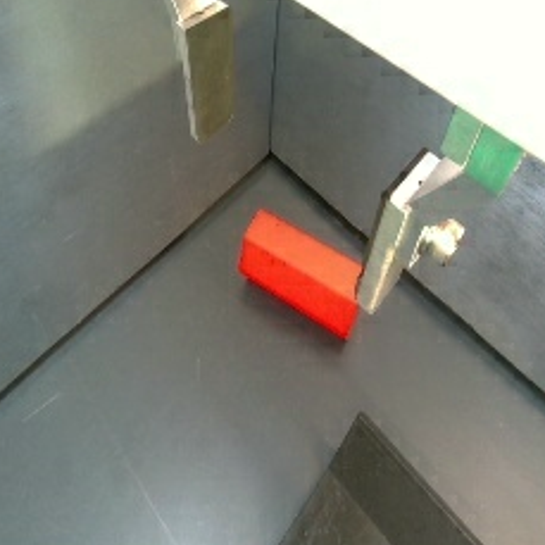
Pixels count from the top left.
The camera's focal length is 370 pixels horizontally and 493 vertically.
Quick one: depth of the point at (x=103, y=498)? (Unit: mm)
about 259 millimeters
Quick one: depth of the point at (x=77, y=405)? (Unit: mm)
about 288 millimeters
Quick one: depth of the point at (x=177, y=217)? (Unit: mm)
about 353 millimeters
